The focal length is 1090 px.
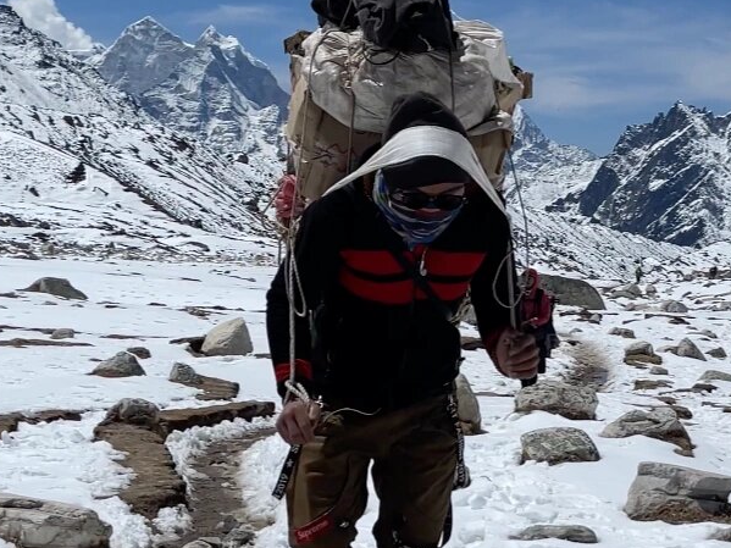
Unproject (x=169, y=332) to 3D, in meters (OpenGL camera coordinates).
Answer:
(-5.40, -1.61, -29.87)

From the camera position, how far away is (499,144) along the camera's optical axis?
230 inches

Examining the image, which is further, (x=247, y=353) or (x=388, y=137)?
(x=247, y=353)

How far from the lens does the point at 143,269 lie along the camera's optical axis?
56.7 metres

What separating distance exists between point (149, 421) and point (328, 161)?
383 inches

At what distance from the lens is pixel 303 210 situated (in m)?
5.76

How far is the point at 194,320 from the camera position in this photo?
110 feet

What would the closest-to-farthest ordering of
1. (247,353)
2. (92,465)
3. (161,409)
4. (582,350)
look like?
1. (92,465)
2. (161,409)
3. (247,353)
4. (582,350)

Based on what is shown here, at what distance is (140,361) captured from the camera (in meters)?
22.2

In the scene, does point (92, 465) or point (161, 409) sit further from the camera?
point (161, 409)

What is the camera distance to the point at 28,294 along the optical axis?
36879 mm

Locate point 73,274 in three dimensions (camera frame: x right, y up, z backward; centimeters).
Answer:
(-1315, 1, -4901)

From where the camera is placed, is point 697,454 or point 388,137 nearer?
point 388,137

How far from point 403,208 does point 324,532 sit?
1751 mm

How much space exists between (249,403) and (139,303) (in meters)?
22.0

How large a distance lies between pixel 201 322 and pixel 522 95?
27.6m

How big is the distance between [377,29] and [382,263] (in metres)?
1.17

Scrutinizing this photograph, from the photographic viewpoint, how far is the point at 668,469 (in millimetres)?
10456

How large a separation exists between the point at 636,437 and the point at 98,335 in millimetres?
17354

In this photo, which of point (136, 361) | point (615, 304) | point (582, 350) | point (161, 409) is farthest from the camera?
point (615, 304)

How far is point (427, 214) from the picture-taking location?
17.0ft

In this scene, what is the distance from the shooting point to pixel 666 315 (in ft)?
140

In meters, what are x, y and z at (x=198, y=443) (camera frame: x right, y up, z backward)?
(-2.28, -2.31, -14.83)
